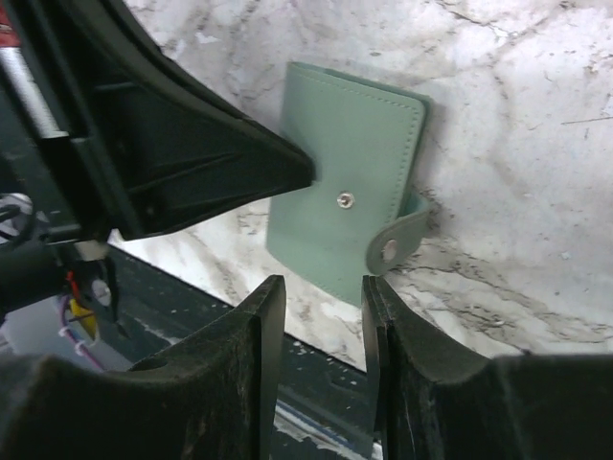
The z-distance from the camera to the surface at (509, 60) is 6.0 inches.
The surface at (46, 429) has a depth from the camera of 1.4 inches.
Comparing the surface at (193, 176) with the surface at (512, 60), the nearer to the camera is the surface at (512, 60).
The surface at (197, 203) has a depth from the camera of 7.5 inches.
The surface at (565, 120) and the surface at (512, 60) are 1.2 inches apart.
